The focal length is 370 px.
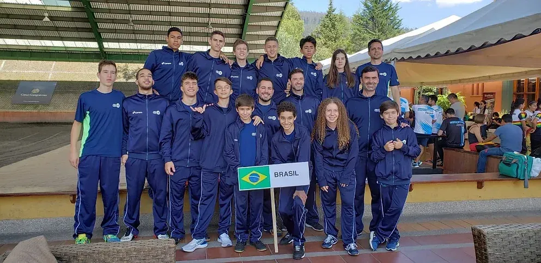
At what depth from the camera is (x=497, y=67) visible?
8352mm

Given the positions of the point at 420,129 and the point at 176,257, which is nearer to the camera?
the point at 176,257

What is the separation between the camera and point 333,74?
13.9ft

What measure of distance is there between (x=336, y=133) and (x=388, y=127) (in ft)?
1.80

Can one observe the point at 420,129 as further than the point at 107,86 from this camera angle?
Yes

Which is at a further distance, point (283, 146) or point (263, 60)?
point (263, 60)

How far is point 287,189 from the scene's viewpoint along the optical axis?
3.64 metres

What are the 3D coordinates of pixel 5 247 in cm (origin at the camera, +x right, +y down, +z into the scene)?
(-267, 117, 374)

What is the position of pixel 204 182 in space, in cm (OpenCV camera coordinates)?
(-67, 51, 373)

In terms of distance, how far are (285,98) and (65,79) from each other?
2183 cm

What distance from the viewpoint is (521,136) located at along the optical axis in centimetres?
568

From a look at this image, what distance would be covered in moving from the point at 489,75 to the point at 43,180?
1080 cm

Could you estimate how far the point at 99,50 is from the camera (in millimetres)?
15086

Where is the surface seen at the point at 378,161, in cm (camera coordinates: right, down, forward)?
(108, 31, 373)

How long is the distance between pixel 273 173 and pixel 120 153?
5.18 feet

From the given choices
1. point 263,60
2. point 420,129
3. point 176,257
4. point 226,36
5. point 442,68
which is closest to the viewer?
point 176,257

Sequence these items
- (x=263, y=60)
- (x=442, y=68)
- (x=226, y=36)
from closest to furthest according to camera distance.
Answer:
(x=263, y=60) → (x=442, y=68) → (x=226, y=36)

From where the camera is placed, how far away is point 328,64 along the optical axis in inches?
466

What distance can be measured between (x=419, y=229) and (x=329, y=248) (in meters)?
1.29

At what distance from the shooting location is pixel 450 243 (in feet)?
12.9

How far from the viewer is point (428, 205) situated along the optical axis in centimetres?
483

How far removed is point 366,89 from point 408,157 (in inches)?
32.8

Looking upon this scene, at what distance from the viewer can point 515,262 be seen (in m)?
2.14
